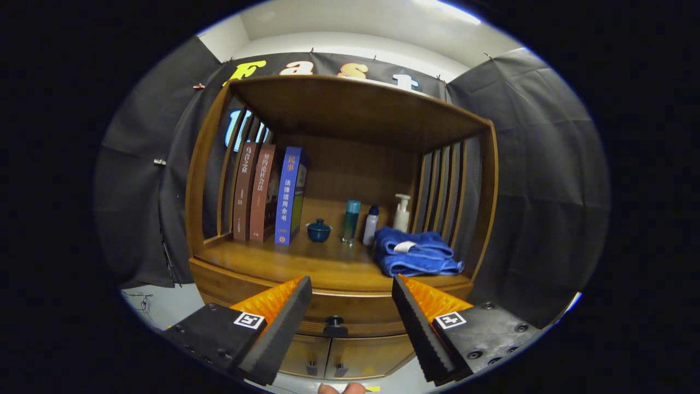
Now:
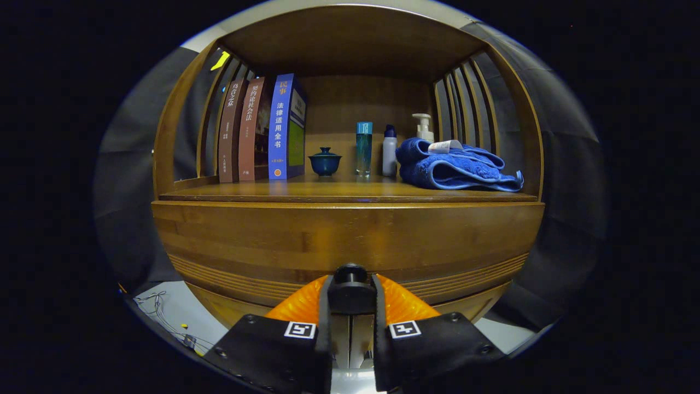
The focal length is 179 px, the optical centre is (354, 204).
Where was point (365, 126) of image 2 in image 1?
[354, 205]
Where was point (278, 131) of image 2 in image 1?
[284, 206]
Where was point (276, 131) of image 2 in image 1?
[283, 206]
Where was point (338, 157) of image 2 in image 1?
[329, 231]
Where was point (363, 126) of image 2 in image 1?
[353, 205]
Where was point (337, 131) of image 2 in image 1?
[331, 199]
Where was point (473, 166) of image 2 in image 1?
[422, 262]
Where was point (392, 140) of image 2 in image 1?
[374, 218]
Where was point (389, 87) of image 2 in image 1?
[382, 158]
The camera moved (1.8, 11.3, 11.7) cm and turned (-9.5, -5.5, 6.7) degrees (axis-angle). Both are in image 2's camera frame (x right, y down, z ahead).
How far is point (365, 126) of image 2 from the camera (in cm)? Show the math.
In image 1: (354, 205)
Lens distortion: too large to triangulate
Depth ≈ 35.3 cm
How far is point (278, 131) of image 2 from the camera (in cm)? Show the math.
In image 1: (284, 206)
Lens distortion: too large to triangulate
Depth ≈ 29.3 cm
